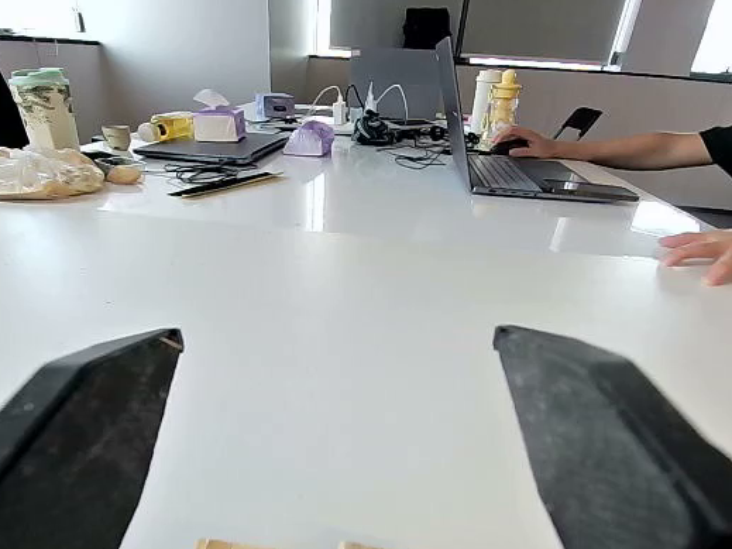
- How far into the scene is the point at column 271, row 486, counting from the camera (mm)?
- 198 mm or so.
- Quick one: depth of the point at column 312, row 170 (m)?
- 0.820 m.
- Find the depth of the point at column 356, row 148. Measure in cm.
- The point at column 356, row 148 sits about 103.9 cm away.
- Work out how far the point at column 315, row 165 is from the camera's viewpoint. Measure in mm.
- 858 mm or so.
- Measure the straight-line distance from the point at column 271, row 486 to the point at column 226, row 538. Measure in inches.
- Roughly 1.2 in in a straight line.
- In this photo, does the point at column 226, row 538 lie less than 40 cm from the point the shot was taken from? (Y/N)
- Y
